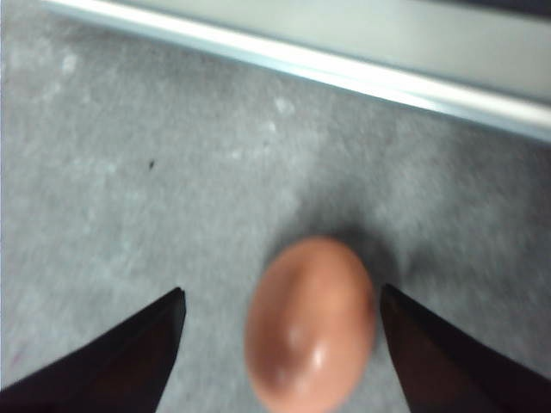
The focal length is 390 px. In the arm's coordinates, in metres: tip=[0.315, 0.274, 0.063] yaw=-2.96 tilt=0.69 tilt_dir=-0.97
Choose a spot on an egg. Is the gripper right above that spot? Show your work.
Egg: pixel (310, 323)
Where the gripper would land: (287, 298)
Offset right in the picture: about 0.008 m
Offset up in the picture: about -0.008 m
Picture right, in the arm's axes = (cos(yaw), sin(yaw)) = (cos(-2.96), sin(-2.96)) = (-0.984, -0.181)
Picture up, in the arm's axes = (-sin(yaw), cos(yaw)) = (0.181, -0.984)
Move = offset right * picture right + offset up * picture up = 0.008 * (-0.984, -0.181) + (-0.008) * (0.181, -0.984) = (-0.009, 0.006) m
New position = tip + move = (0.315, 0.274) + (-0.009, 0.006) = (0.306, 0.280) m
Length of the move = sqrt((-0.009)^2 + 0.006^2) = 0.011 m
Lined up (within 0.02 m)? 0.011 < 0.02, so yes
